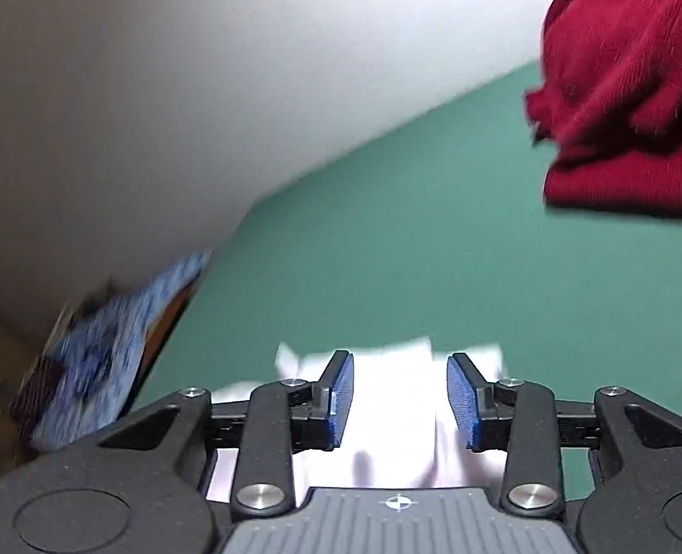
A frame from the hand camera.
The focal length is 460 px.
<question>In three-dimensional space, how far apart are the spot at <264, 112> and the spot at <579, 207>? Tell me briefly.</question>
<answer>The 3D distance between the spot at <264, 112> and the spot at <579, 207> comes to 21in.</answer>
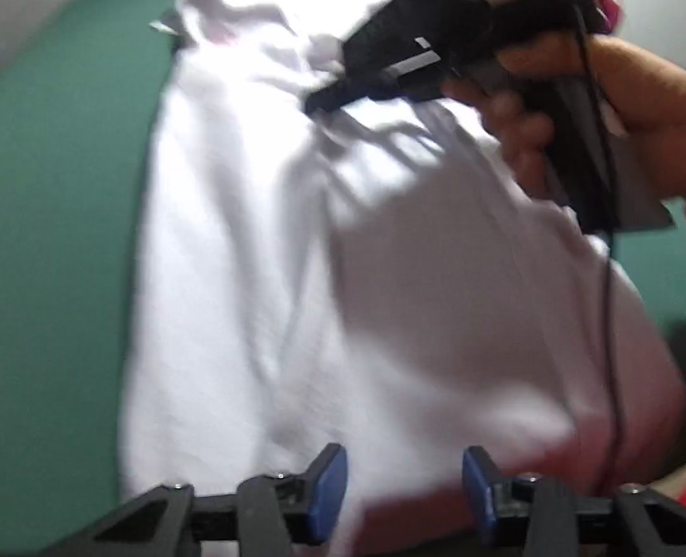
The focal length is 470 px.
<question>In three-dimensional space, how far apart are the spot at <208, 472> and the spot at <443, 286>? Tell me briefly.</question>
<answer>The 3D distance between the spot at <208, 472> and the spot at <443, 286> comes to 6in.</answer>
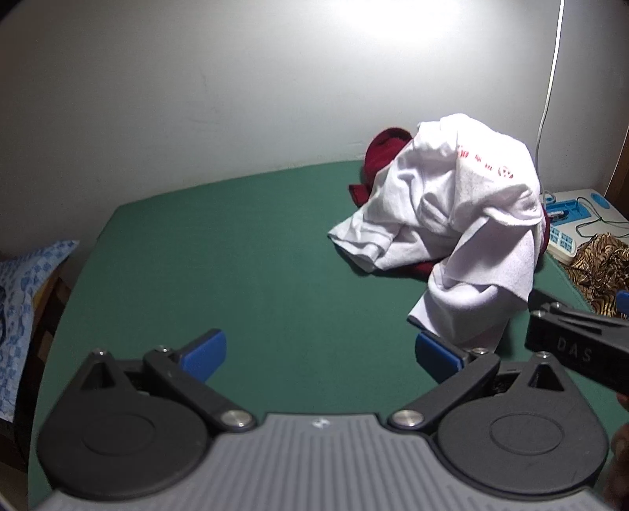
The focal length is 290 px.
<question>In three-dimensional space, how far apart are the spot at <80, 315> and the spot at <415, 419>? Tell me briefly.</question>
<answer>The 3D distance between the spot at <80, 315> and the spot at <415, 419> comes to 19in.</answer>
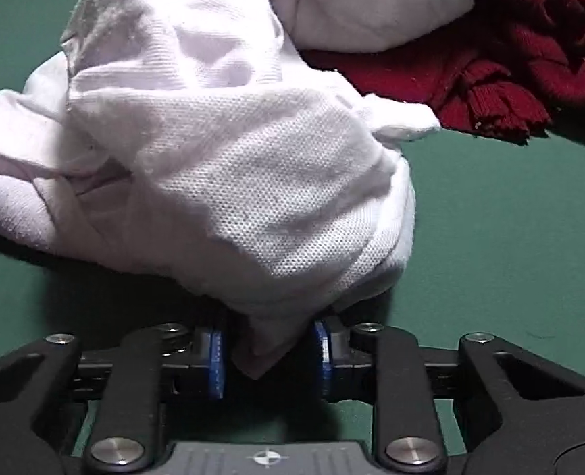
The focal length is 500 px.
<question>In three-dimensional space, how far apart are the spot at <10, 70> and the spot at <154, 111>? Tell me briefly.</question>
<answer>The 3D distance between the spot at <10, 70> and the spot at <154, 111> comes to 10in.</answer>
